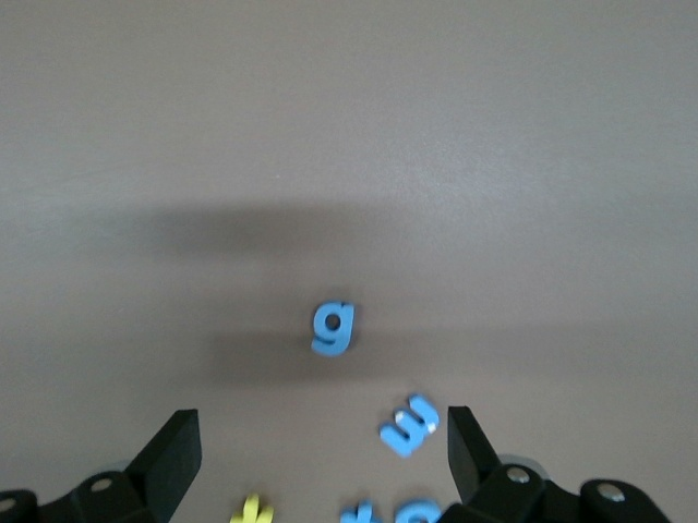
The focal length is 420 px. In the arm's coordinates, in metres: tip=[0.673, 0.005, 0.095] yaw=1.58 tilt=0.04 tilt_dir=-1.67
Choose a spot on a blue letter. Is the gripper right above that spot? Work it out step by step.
Blue letter: pixel (331, 342)
Spot straight below the gripper: (338, 342)
Error right in the picture ~ -0.005 m
Error up in the picture ~ -0.001 m
Picture right, in the arm's axes = (cos(yaw), sin(yaw)) = (cos(1.58), sin(1.58)) = (-0.009, 1.000)
Picture up, in the arm's axes = (-sin(yaw), cos(yaw)) = (-1.000, -0.009)
Move = error right * picture right + error up * picture up = -0.005 * (-0.009, 1.000) + (-0.001) * (-1.000, -0.009) = (0.001, -0.005) m
Goal = tip + move = (0.673, 0.005) + (0.001, -0.005) = (0.674, 0.000) m
Length of the move = sqrt(0.001**2 + (-0.005)**2) = 0.005 m
Lined up (within 0.02 m)? 0.005 < 0.02, so yes
